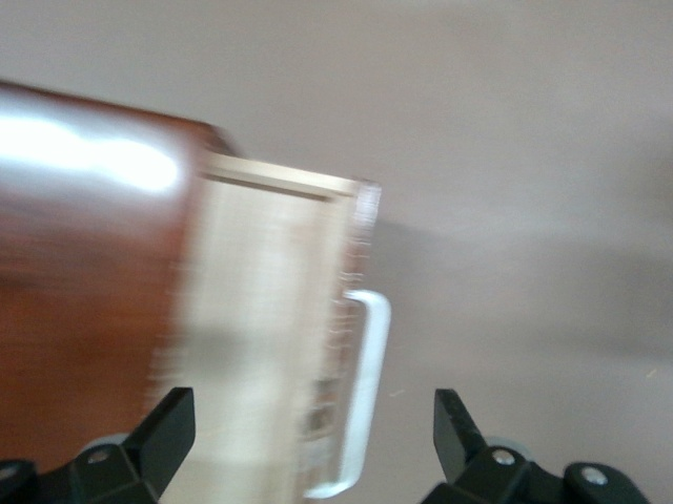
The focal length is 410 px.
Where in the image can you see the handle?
(364,393)

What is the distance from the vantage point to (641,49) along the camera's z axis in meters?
0.482

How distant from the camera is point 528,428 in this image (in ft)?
1.624

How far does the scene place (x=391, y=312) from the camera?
1.572 ft

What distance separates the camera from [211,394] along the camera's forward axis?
0.306 m

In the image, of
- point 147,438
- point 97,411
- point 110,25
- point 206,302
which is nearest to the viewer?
point 147,438

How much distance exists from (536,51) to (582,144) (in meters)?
0.122

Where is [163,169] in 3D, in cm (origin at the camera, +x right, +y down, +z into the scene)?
(-10.8, -5.3, 24.8)

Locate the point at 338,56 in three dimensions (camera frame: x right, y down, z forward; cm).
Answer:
(-0.2, -22.8, 46.1)

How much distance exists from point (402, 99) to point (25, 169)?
0.368 metres

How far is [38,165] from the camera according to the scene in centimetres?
24.4

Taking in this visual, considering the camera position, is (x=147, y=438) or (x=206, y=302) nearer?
(x=147, y=438)

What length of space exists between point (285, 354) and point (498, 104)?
0.379m

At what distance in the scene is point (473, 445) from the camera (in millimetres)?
114

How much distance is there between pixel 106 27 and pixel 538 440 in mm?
695

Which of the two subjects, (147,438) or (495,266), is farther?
(495,266)

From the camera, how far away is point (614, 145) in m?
0.486

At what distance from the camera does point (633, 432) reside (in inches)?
19.81
